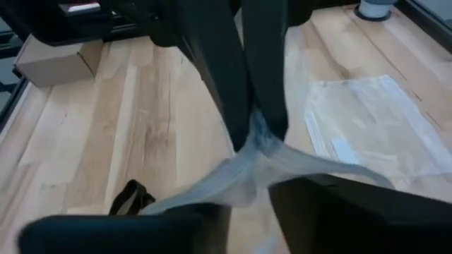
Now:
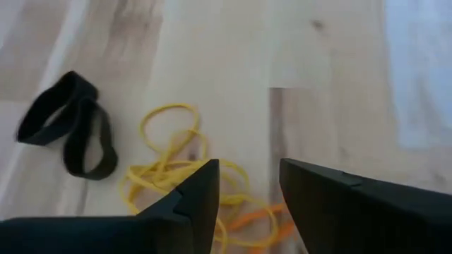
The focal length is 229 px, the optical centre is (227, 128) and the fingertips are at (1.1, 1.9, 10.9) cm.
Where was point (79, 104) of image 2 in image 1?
[141, 198]
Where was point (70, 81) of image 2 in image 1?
[133, 185]
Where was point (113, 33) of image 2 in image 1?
[146, 150]
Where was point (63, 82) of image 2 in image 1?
[128, 185]
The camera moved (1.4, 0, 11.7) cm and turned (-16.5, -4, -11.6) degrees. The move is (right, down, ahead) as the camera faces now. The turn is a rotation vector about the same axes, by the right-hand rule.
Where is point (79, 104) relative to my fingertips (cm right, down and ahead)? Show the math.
Same point in image 1: (141, 198)
Lens distortion: small
Corrected for the turn = (141, 198) rotated by (16.5, 4, 11.6) degrees = (156, 114)
Parallax in x = 156 - 79 = 77 px
Pixels from centre = 156 - 227 = -71 px
Depth = (focal length × move right - pixels from centre × move ahead) / parallax = (229 × 1.4 - (-71) × 11.7) / 77 = (320.6 - (-830.7)) / 77 = 1151.3 / 77 = 15.0 cm
Right of the camera = (x - centre x) × depth / focal length = (79 - 227) × 15.0 / 229 = -9.7 cm
Down from the camera = (y - centre y) × depth / focal length = (104 - 128) × 15.0 / 229 = -1.6 cm
Offset = (right, down, depth) - fingertips = (-9.7, -1.6, 15.0) - (1.1, 1.9, 10.9) = (-10.8, -3.5, 4.1) cm
Between the fingers? no
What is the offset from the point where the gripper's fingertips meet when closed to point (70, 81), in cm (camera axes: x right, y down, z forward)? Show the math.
Same point in image 1: (133, 185)
Lens distortion: small
Corrected for the turn = (133, 185) rotated by (16.5, 4, 11.6) degrees = (150, 100)
Parallax in x = 150 - 70 = 80 px
Pixels from centre = 150 - 227 = -77 px
Depth = (focal length × move right - pixels from centre × move ahead) / parallax = (229 × 1.4 - (-77) × 11.7) / 80 = (320.6 - (-900.9)) / 80 = 1221.5 / 80 = 15.3 cm
Right of the camera = (x - centre x) × depth / focal length = (70 - 227) × 15.3 / 229 = -10.5 cm
Down from the camera = (y - centre y) × depth / focal length = (81 - 128) × 15.3 / 229 = -3.1 cm
Offset = (right, down, depth) - fingertips = (-10.5, -3.1, 15.3) - (1.1, 1.9, 10.9) = (-11.6, -5.0, 4.4) cm
Between the fingers? no
